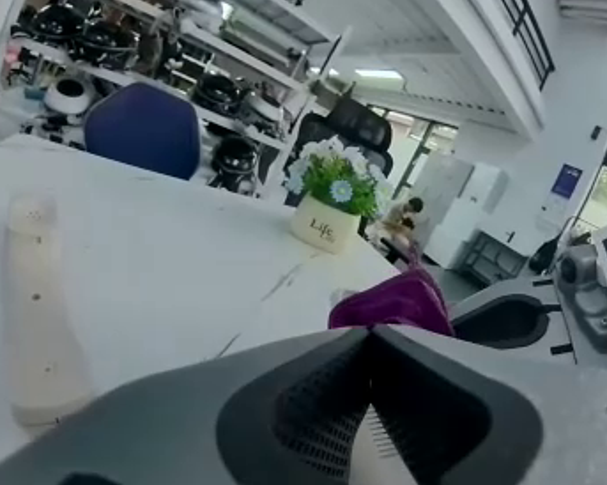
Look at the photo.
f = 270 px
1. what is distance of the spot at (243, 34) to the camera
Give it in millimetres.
~4059 millimetres
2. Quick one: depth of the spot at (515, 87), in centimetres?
~209.5 centimetres
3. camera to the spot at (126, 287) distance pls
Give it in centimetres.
~23.7 centimetres
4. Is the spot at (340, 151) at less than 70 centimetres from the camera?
Yep
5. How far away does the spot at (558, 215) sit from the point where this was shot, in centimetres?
~242.2 centimetres
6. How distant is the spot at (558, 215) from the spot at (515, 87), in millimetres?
~1744 millimetres
